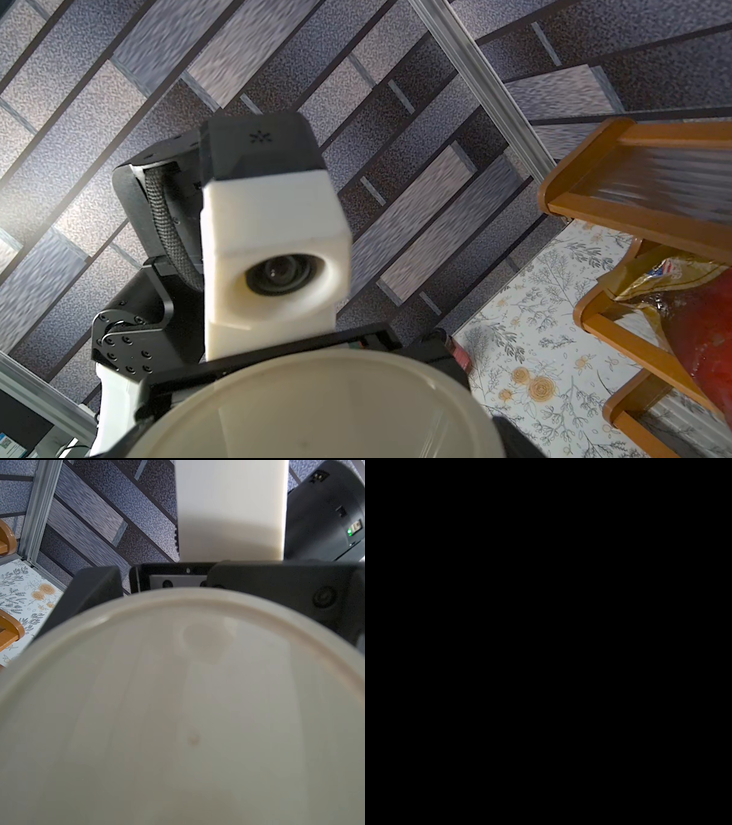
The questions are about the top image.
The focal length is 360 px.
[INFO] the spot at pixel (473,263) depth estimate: 32 in
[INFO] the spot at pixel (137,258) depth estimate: 25 in
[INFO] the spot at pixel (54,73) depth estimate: 20 in
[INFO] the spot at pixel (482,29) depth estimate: 25 in
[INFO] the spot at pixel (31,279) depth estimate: 23 in
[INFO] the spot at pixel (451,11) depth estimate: 25 in
